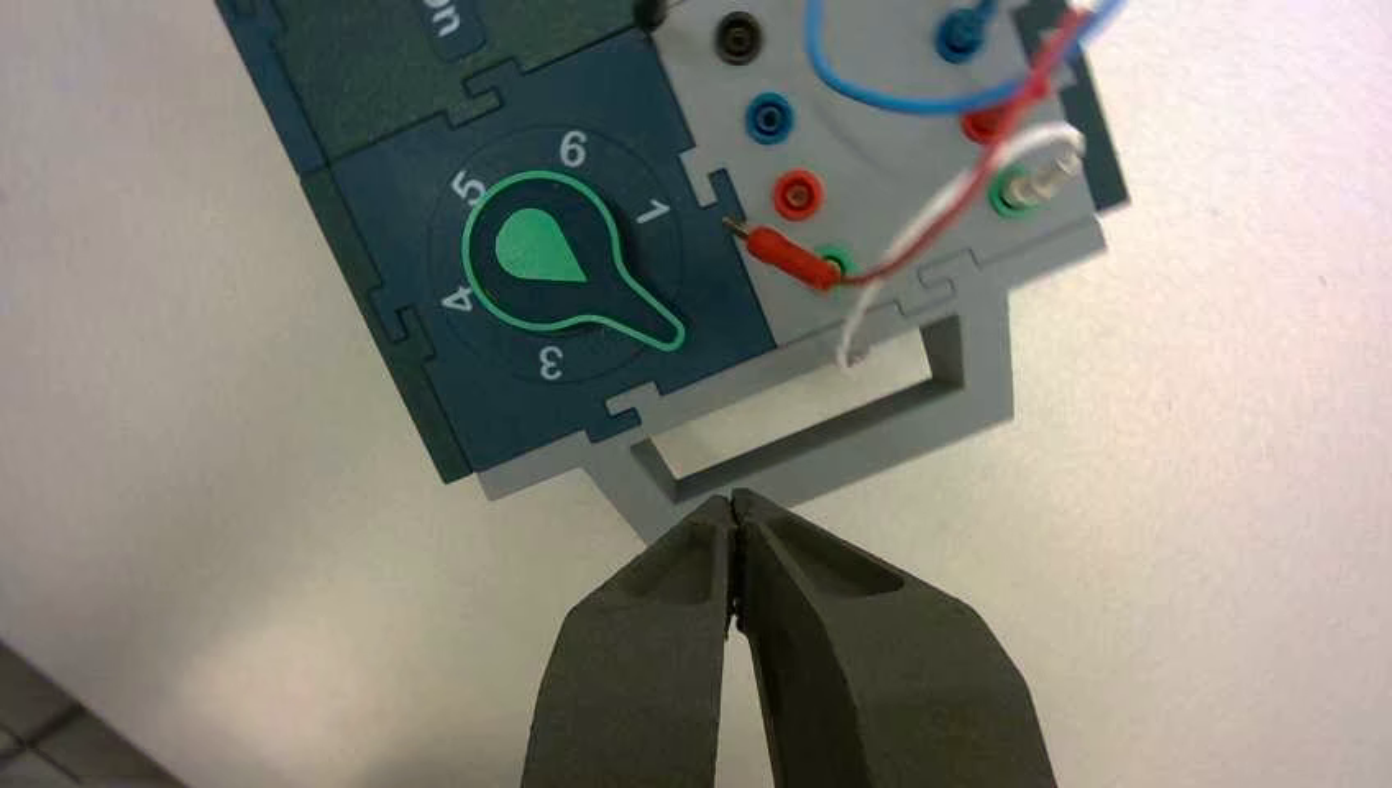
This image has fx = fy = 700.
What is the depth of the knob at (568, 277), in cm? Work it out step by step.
Physical size ≈ 3.7 cm
Endpoints: (503, 321), (621, 244)
Size in the image = √((621 − 503)² + (321 − 244)²) = 141 px
Depth = focal length × physical size / size in the image = 700 × 3.7 / 141 = 18.4 cm
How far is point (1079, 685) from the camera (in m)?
0.311
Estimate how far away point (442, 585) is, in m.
0.309
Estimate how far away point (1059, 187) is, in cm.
19.4
